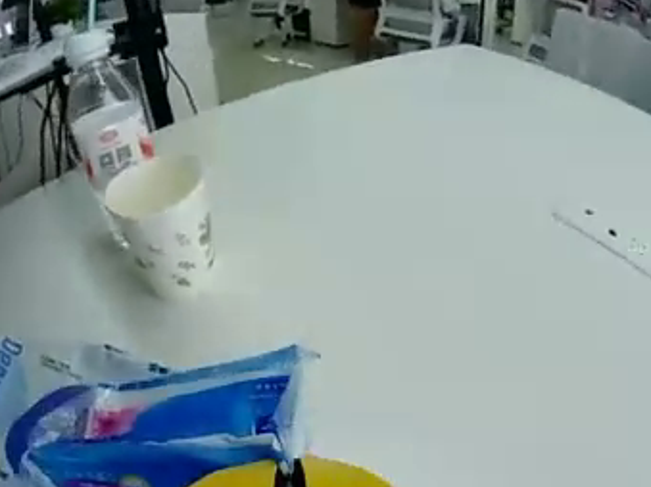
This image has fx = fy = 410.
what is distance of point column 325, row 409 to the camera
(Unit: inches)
around 7.9 in
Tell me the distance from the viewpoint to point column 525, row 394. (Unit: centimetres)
around 20.2 cm
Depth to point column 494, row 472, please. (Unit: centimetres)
around 16.8 cm
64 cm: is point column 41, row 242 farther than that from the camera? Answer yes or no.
no
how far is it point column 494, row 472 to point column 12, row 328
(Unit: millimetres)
around 340 mm
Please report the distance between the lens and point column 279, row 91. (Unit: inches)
around 23.1 in
